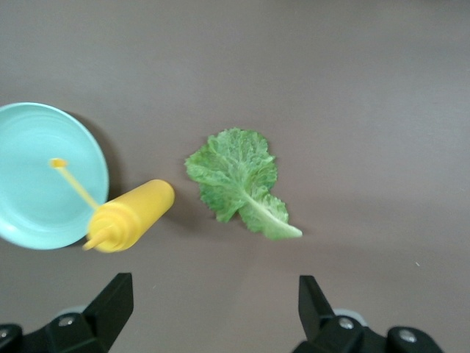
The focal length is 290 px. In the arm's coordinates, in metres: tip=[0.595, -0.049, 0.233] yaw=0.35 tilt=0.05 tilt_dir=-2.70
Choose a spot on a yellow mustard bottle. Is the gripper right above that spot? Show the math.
Yellow mustard bottle: at (118, 223)
Where the gripper would land: (235, 204)
Offset right in the image ~ -0.098 m
Offset up in the image ~ 0.010 m (measured parallel to the ground, though from here the point appears below the landing spot)
Image right, in the arm's axes = (cos(yaw), sin(yaw)) = (cos(0.35), sin(0.35)) = (0.939, 0.343)
Image up, in the arm's axes = (-sin(yaw), cos(yaw)) = (-0.343, 0.939)
Move = offset right * image right + offset up * image up = -0.098 * (0.939, 0.343) + 0.010 * (-0.343, 0.939) = (-0.095, -0.024) m
Target = tip + move = (0.595, -0.049) + (-0.095, -0.024) = (0.500, -0.073) m
Distance to move = sqrt((-0.095)**2 + (-0.024)**2) = 0.098 m
Lined up (within 0.02 m)? 0.098 >= 0.02, so no
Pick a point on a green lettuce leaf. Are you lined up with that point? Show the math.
Green lettuce leaf: at (233, 168)
Where the gripper would land: (235, 204)
Offset right in the image ~ -0.001 m
Offset up in the image ~ 0.046 m
Image right, in the arm's axes = (cos(yaw), sin(yaw)) = (cos(0.35), sin(0.35)) = (0.939, 0.343)
Image up, in the arm's axes = (-sin(yaw), cos(yaw)) = (-0.343, 0.939)
Move = offset right * image right + offset up * image up = -0.001 * (0.939, 0.343) + 0.046 * (-0.343, 0.939) = (-0.017, 0.043) m
Target = tip + move = (0.595, -0.049) + (-0.017, 0.043) = (0.578, -0.006) m
Distance to move = sqrt((-0.017)**2 + 0.043**2) = 0.046 m
Lined up (within 0.02 m)? 0.046 >= 0.02, so no
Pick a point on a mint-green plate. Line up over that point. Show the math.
Mint-green plate: at (45, 216)
Where the gripper would land: (235, 204)
Offset right in the image ~ -0.276 m
Offset up in the image ~ -0.021 m
Image right, in the arm's axes = (cos(yaw), sin(yaw)) = (cos(0.35), sin(0.35)) = (0.939, 0.343)
Image up, in the arm's axes = (-sin(yaw), cos(yaw)) = (-0.343, 0.939)
Move = offset right * image right + offset up * image up = -0.276 * (0.939, 0.343) + (-0.021) * (-0.343, 0.939) = (-0.252, -0.114) m
Target = tip + move = (0.595, -0.049) + (-0.252, -0.114) = (0.343, -0.163) m
Distance to move = sqrt((-0.252)**2 + (-0.114)**2) = 0.277 m
Lined up before moving (within 0.02 m)? 0.277 >= 0.02, so no
